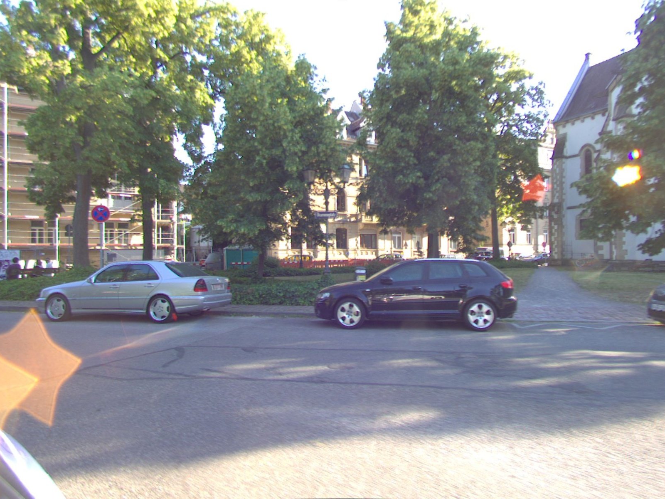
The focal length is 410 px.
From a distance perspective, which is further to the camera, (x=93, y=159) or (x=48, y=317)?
(x=93, y=159)

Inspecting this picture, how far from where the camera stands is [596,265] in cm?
2790

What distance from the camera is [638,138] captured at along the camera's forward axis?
12653 millimetres

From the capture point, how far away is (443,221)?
17.4m

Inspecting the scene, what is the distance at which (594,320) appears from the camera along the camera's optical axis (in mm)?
9355

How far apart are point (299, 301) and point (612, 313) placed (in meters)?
7.94

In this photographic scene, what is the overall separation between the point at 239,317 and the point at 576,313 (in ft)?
27.5

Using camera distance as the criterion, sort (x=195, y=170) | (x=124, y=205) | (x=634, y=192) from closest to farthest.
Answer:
(x=634, y=192) → (x=195, y=170) → (x=124, y=205)

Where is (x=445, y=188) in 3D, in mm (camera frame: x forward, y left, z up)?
(15749, -4335, 2291)

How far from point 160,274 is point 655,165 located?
41.8 feet

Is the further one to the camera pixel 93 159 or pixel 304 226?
pixel 93 159

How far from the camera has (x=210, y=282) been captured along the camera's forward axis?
9.70 meters

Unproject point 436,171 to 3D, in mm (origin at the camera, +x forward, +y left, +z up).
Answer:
(15568, -3952, 2876)

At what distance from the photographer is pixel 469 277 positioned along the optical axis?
8110 millimetres

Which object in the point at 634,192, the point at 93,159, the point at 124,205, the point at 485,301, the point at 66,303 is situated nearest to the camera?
the point at 485,301

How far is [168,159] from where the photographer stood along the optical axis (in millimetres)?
17782

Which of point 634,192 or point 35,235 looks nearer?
point 634,192

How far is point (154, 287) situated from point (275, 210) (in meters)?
3.93

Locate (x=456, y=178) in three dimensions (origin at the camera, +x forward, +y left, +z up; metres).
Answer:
(15.76, -4.77, 2.66)

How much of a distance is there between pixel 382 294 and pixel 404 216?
40.0ft

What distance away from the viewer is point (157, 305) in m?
9.41

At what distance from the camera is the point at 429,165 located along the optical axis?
53.9 feet

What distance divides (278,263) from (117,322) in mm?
15201
